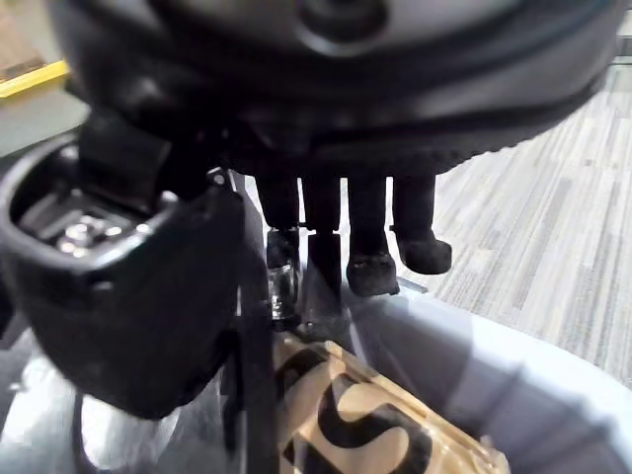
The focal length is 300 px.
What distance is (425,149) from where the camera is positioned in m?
0.06

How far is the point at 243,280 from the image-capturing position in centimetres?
9.3

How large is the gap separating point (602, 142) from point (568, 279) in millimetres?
638

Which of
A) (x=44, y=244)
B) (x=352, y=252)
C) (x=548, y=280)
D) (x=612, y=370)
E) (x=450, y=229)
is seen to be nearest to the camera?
(x=44, y=244)

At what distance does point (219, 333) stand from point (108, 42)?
5.6 cm

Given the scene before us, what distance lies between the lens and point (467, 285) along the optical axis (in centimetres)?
76.7

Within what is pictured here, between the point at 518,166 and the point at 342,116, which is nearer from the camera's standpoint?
the point at 342,116

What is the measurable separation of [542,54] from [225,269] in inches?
2.68

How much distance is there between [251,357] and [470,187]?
108.9cm

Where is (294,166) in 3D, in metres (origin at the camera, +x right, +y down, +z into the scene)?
(-0.007, -0.018, 0.066)

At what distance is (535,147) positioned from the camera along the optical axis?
1.07 meters

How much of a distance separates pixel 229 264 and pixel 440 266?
0.09m

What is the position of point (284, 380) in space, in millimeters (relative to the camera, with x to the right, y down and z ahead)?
(-16, 55, 122)

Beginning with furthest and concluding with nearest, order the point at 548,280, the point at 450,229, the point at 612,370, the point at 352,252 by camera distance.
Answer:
the point at 450,229 > the point at 548,280 > the point at 612,370 > the point at 352,252

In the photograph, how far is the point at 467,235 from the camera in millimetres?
878

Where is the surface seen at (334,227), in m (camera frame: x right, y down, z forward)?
(0.004, -0.007, 0.117)

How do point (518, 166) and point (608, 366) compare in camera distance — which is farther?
point (518, 166)

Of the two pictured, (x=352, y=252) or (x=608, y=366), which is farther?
(x=608, y=366)

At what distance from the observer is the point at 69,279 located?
0.137 feet

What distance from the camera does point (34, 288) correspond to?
43 millimetres

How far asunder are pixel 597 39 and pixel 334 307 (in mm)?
99

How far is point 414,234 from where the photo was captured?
11.3 cm

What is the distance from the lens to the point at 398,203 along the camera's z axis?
10.9 centimetres
